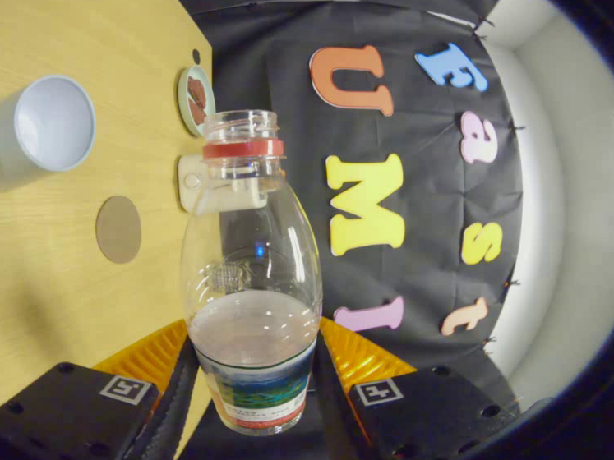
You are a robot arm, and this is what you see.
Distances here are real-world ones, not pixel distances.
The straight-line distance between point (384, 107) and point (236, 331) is 1.011 metres.
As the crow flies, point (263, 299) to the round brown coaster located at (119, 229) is 0.339 metres.
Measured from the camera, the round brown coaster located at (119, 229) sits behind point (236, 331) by 0.224 metres.
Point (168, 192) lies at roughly 0.471 metres from the camera.
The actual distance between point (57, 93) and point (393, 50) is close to 1.191 metres.
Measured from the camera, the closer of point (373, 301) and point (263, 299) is point (263, 299).
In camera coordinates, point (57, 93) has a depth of 0.105 metres.
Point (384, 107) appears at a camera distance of 0.875 metres.
